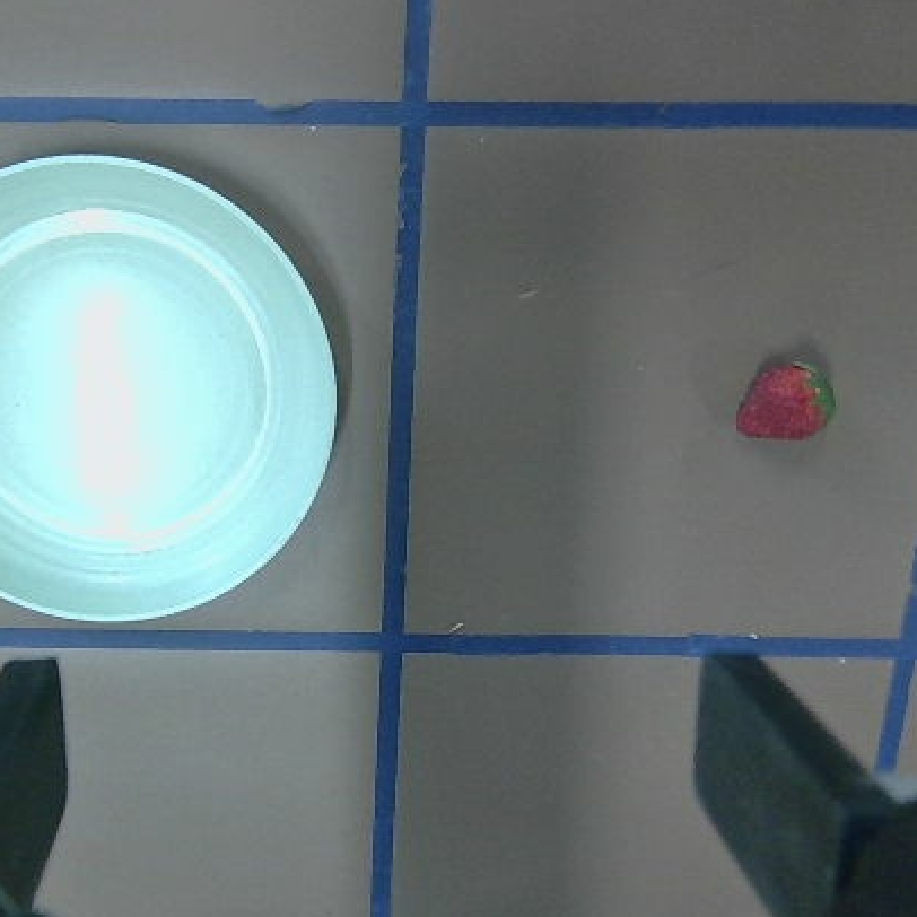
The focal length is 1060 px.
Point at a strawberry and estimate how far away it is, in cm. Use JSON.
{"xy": [789, 403], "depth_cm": 43.2}
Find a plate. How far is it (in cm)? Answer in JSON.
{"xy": [95, 369], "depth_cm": 45.1}
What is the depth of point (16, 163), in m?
0.436
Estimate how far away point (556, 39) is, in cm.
41.9
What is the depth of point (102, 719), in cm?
50.6
